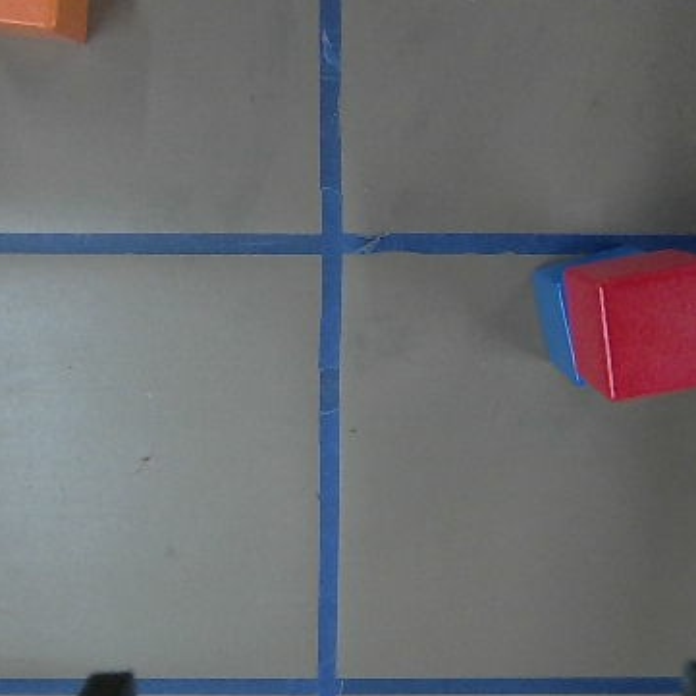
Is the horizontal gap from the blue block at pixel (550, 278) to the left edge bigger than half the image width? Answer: yes
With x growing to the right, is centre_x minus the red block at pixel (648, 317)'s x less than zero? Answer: yes
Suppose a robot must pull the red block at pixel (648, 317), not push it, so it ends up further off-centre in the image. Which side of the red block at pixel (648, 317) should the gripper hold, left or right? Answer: right
